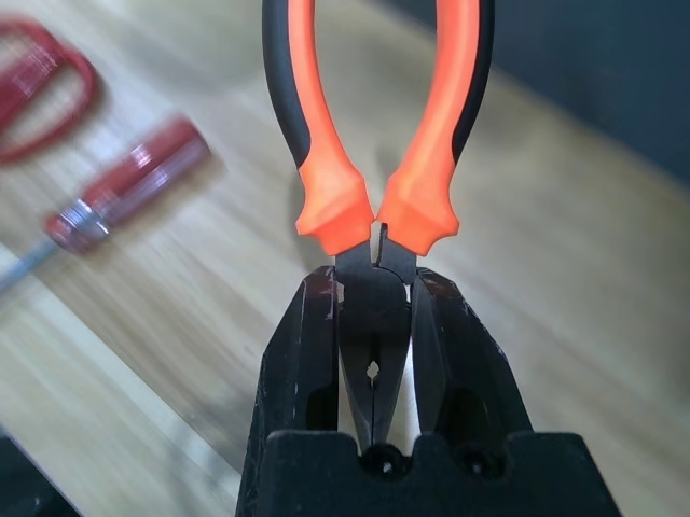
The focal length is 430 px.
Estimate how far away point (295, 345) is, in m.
0.091
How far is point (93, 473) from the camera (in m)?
0.177
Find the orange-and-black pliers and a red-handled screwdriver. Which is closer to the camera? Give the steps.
Orange-and-black pliers: pixel (415, 214), depth: about 10.3 cm
Red-handled screwdriver: pixel (170, 153), depth: about 21.2 cm
Compare the depths: 10.3 < 21.2
Closer to the camera: orange-and-black pliers
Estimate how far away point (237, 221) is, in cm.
21.4
